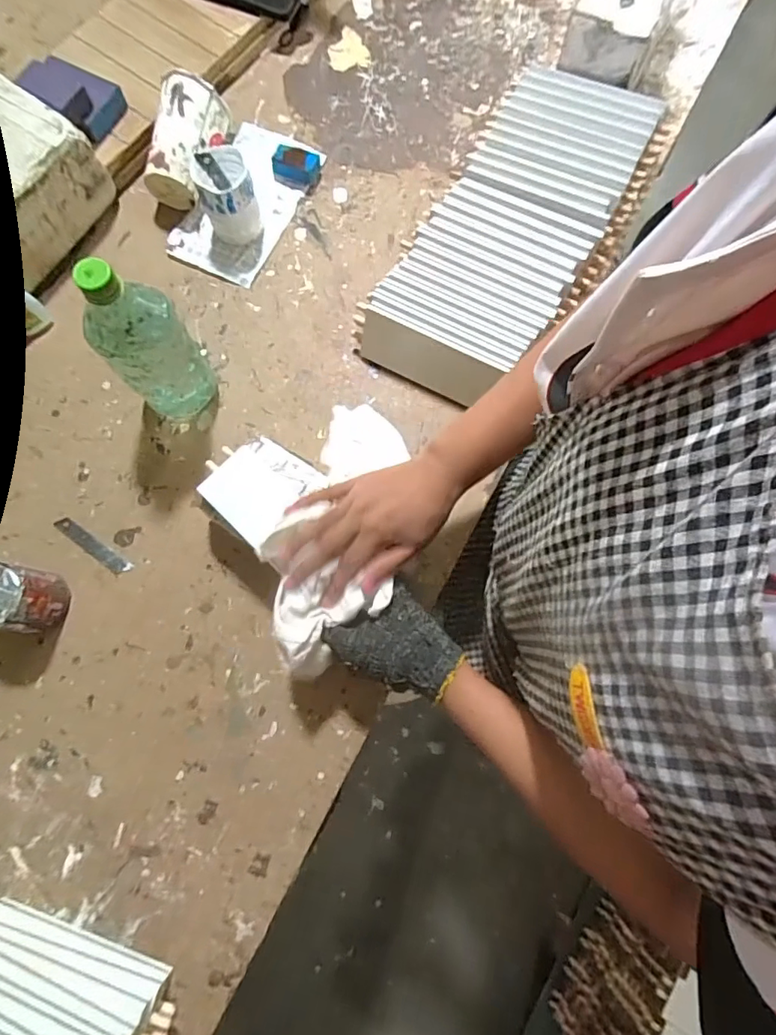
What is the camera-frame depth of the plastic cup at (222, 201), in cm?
61.3
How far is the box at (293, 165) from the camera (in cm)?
66.3
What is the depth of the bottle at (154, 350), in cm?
50.2
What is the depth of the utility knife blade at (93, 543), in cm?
55.6
